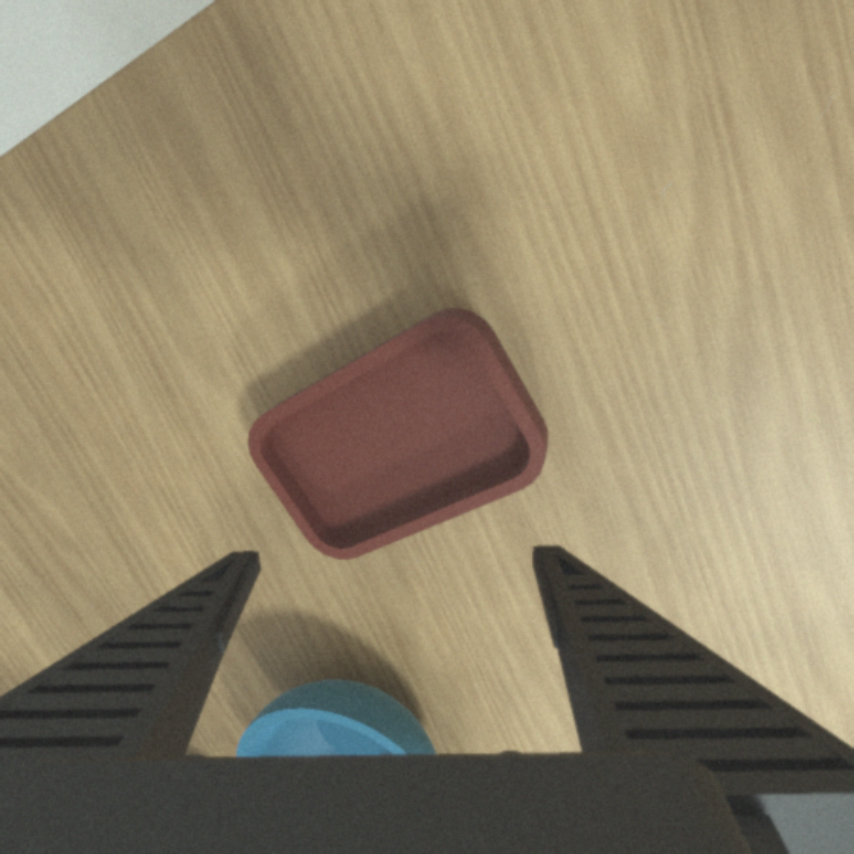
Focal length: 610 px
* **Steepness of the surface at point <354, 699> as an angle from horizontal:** 76 deg
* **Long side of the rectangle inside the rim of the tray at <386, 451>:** 0.081 m
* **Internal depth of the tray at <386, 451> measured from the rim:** 0.008 m
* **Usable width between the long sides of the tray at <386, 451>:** 0.049 m
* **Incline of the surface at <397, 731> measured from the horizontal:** 83 deg
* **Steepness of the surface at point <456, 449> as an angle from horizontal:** 0 deg
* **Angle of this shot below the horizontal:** 63 deg
